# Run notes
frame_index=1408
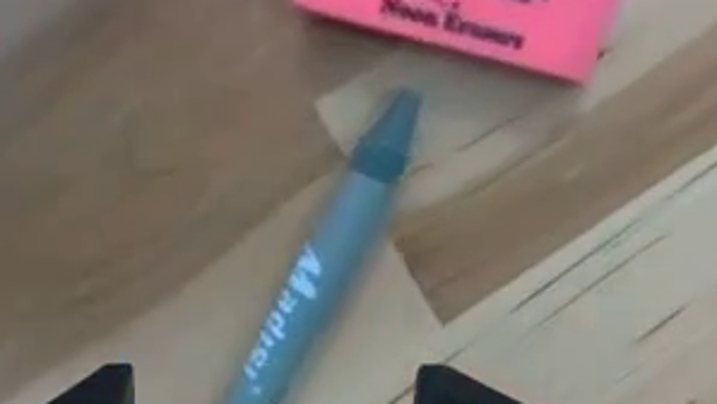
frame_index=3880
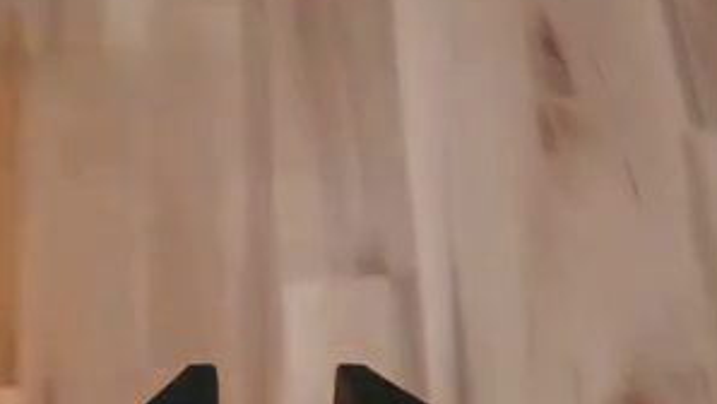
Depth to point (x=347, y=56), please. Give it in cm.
27.8 centimeters.
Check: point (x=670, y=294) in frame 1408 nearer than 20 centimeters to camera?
Yes.
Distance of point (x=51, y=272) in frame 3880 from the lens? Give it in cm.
24.6 centimeters.
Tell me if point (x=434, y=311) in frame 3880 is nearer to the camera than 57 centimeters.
Yes.
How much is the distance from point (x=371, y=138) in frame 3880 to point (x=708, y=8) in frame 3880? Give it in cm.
12.2 centimeters.
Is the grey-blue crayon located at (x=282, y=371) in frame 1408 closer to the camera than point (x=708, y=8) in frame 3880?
Yes.
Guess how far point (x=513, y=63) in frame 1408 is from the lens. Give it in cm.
12.1 centimeters.
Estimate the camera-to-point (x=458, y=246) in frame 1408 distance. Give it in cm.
13.2 centimeters.
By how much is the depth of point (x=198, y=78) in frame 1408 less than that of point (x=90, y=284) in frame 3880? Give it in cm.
13.1 centimeters.
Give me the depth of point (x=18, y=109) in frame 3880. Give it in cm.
26.2 centimeters.
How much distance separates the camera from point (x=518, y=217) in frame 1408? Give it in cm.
13.6 centimeters.
